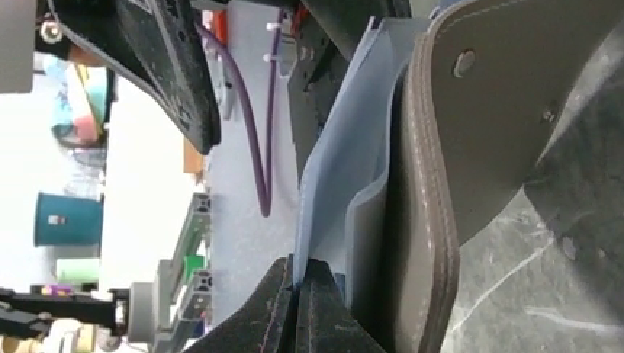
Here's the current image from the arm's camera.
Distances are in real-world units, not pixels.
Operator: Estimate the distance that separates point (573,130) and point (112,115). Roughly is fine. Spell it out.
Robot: three thousand one hundred eighteen millimetres
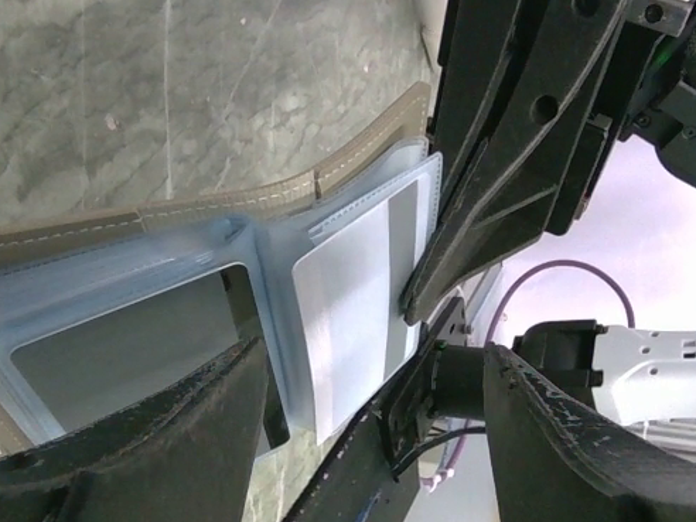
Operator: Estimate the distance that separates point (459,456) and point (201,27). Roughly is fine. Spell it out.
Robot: four hundred eighty-five millimetres
